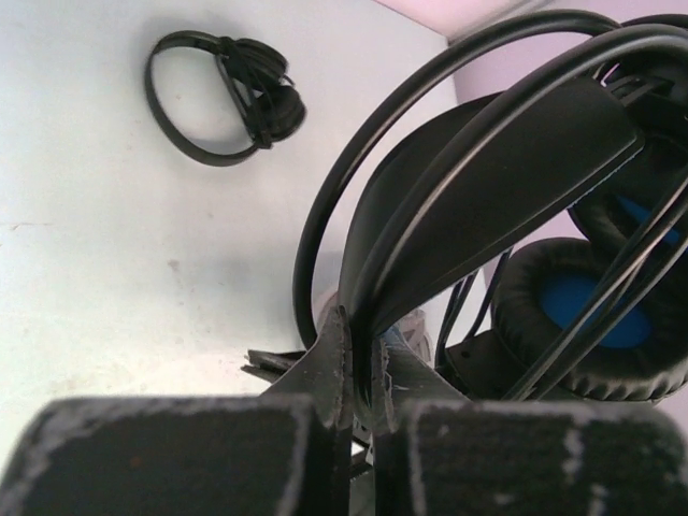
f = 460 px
**For this image, determine the depth of the surface at column 601, row 118.**
approximately 4.7 inches

**How much more remote from the camera is the surface at column 34, row 102 than the surface at column 484, row 166?**
approximately 12.3 inches

**camera to the surface at column 662, row 406 distance pls**
approximately 27.6 inches

**How far does the surface at column 75, row 252 lie from the point of view of this shot?**
approximately 17.1 inches

**Give me the range from the camera to the surface at column 138, row 359.**
approximately 18.0 inches

**How much distance separates the camera from the surface at column 151, row 360?**
approximately 18.3 inches

